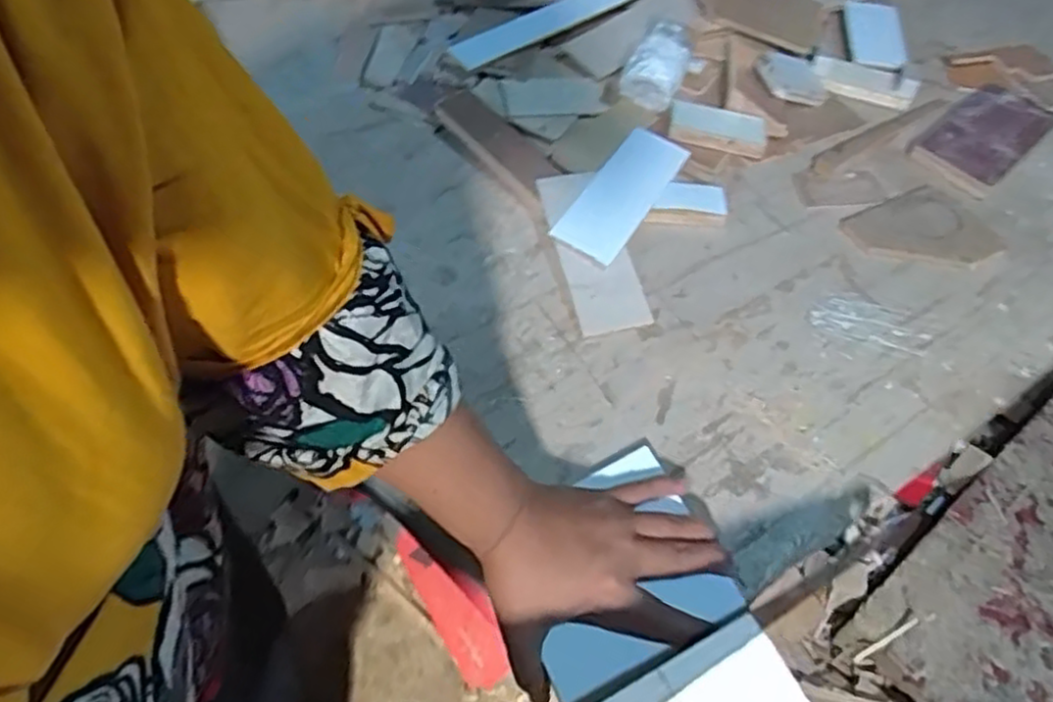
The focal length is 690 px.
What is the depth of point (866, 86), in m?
0.829
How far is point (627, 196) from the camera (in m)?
0.676
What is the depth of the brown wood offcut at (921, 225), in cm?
69.0
